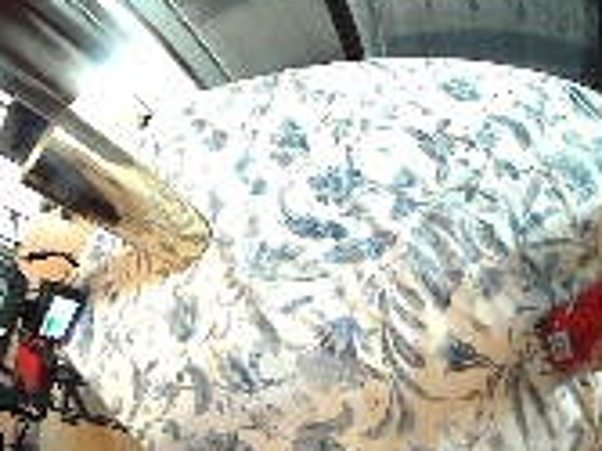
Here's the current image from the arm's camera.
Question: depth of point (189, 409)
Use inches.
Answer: 10.8 inches.

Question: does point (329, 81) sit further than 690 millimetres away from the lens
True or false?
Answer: False

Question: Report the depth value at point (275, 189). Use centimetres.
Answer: 38.6 centimetres from the camera.

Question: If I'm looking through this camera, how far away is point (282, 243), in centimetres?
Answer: The camera is 34.0 centimetres from point (282, 243).

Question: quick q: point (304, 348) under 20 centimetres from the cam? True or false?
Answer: False

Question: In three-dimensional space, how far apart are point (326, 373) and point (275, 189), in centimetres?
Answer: I'd say 24.2 centimetres.

